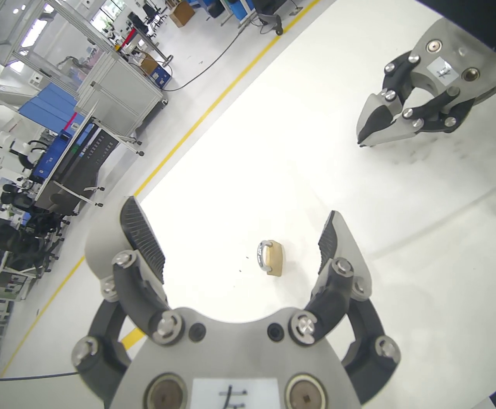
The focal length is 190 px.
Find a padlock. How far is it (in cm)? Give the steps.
Location: (272, 257)
Opposite edges: (268, 274), (271, 240)
Size in pixels = sqrt((271 - 268)^2 + (274 - 240)^2) = 34 px
True size ≈ 4.4 cm
Depth = focal length * true size / size in pixels = 190 * 4.4 / 34 = 24.6 cm
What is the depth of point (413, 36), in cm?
26.7
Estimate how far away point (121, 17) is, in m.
4.47
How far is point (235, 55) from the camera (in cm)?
208.2
